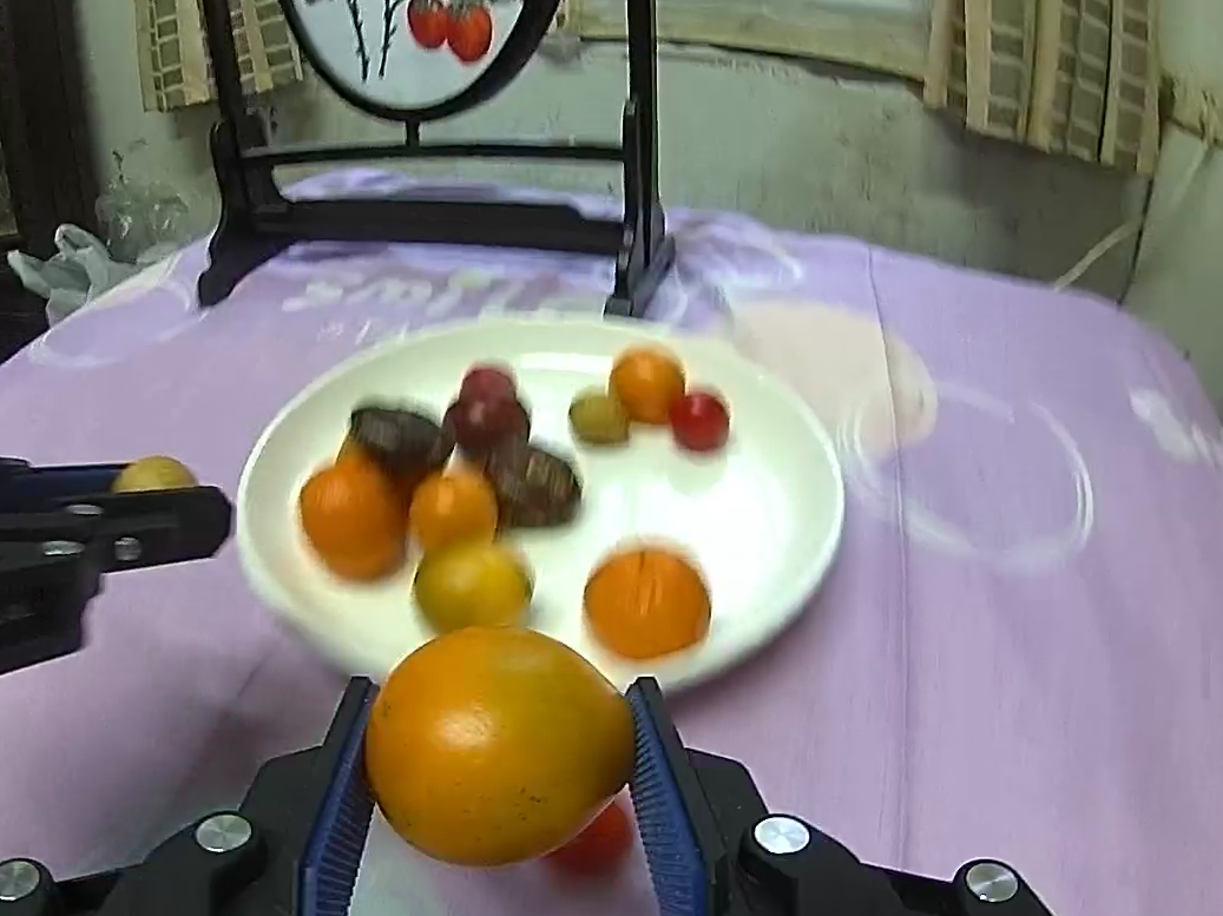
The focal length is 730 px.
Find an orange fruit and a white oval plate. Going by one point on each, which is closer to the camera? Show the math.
Orange fruit: at (649, 601), depth ~ 22.9 cm
White oval plate: at (760, 505), depth ~ 30.4 cm
Compare the depths: 22.9 < 30.4
Closer to the camera: orange fruit
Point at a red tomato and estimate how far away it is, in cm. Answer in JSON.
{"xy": [701, 420], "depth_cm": 32.5}
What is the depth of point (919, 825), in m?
0.190
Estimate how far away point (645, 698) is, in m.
0.112
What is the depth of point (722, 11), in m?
0.818
